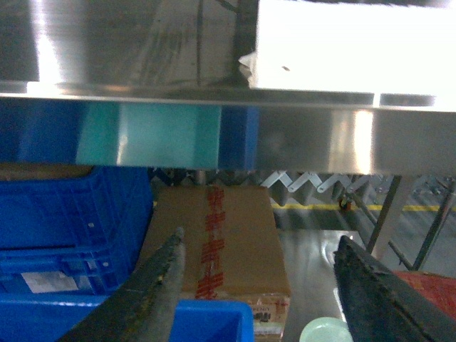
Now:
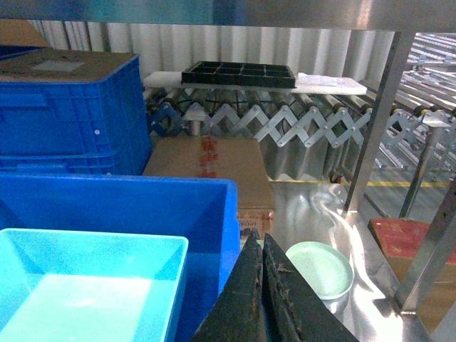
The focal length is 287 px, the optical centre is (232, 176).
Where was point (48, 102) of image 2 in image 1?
[34, 203]
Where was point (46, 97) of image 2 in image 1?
[32, 198]
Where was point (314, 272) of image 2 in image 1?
out of view
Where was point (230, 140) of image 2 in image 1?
[238, 190]
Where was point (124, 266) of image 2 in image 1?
out of view
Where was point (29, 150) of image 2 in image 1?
[15, 245]
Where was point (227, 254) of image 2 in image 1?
out of view
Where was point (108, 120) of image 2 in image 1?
[104, 210]
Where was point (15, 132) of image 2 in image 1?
out of view
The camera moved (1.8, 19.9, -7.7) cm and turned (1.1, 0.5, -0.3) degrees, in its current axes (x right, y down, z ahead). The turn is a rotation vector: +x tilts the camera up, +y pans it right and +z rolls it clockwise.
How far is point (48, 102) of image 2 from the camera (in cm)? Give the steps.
In image 1: (34, 203)
Lens distortion: small
Corrected for the turn = (34, 203) rotated by (-1.1, -0.5, 0.3) degrees = (30, 208)
Shift in y = 208 - 102 = 106 px
Pixels from centre = 208 - 176 = 32 px
Depth = (focal length × move down - pixels from centre × move ahead) / shift = (287 × 19.9 - 32 × (-7.7)) / 106 = (5711.3 - (-246.4)) / 106 = 5957.7 / 106 = 56.2 cm
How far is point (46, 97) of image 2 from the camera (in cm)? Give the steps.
In image 1: (32, 198)
Lens distortion: small
Corrected for the turn = (32, 198) rotated by (-1.1, -0.5, 0.3) degrees = (28, 203)
Shift in y = 203 - 97 = 106 px
Pixels from centre = 203 - 176 = 27 px
Depth = (focal length × move down - pixels from centre × move ahead) / shift = (287 × 19.9 - 27 × (-7.7)) / 106 = (5711.3 - (-207.9)) / 106 = 5919.2 / 106 = 55.8 cm
